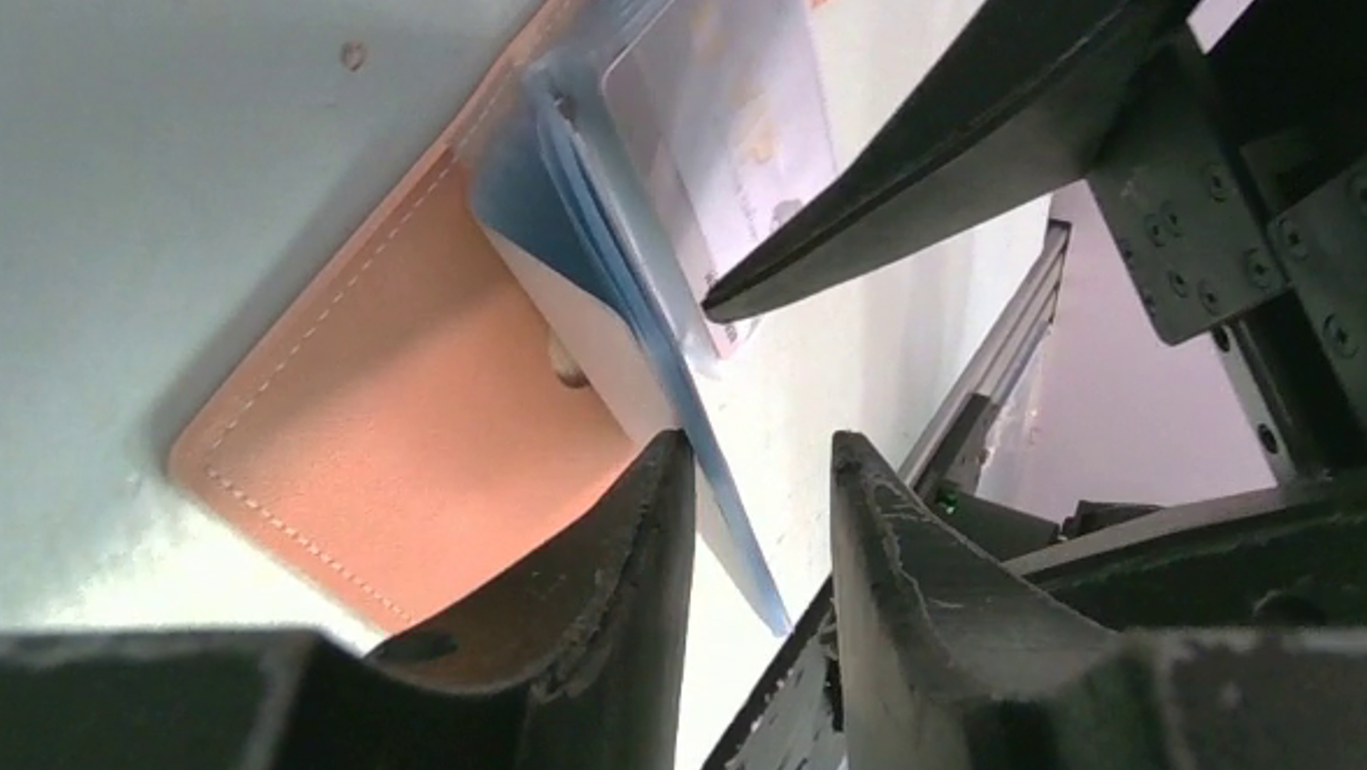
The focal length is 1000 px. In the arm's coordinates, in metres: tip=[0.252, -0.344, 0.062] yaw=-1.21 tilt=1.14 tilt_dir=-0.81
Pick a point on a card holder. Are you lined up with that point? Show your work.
Card holder: at (398, 450)
Where the gripper would land if lowered straight down: (759, 450)
Offset right in the picture: about -0.019 m
Offset up in the picture: about -0.006 m
Picture right, in the arm's axes = (cos(yaw), sin(yaw)) = (cos(-1.21), sin(-1.21)) = (0.353, -0.936)
Picture up, in the arm's axes = (-sin(yaw), cos(yaw)) = (0.936, 0.353)
Move = offset right * picture right + offset up * picture up = -0.019 * (0.353, -0.936) + (-0.006) * (0.936, 0.353) = (-0.012, 0.016) m
New position = tip + move = (0.252, -0.344) + (-0.012, 0.016) = (0.240, -0.328) m
Distance to move = sqrt((-0.012)^2 + 0.016^2) = 0.02000 m
Lined up (within 0.02 m)? 0.02000 >= 0.02, so no
